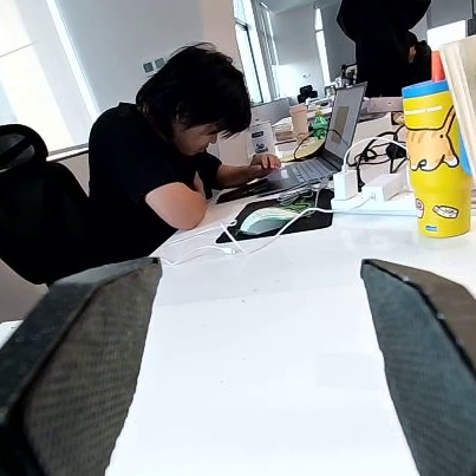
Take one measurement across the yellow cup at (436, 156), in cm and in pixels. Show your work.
Real size ~ 21.1 cm
Endpoints: (424, 83), (451, 236)
Size in the image = sqrt((451 - 424)**2 + (236 - 83)**2) = 155 px
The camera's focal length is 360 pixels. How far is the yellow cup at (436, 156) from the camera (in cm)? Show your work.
Distance = focal length * real size / size in the image = 360 * 21.1 / 155 = 49.0 cm
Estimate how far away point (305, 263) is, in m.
0.54
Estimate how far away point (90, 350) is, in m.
0.07
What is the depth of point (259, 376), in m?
0.34
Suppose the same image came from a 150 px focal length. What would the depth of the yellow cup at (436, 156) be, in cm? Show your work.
Distance = focal length * real size / size in the image = 150 * 21.1 / 155 = 20.4 cm
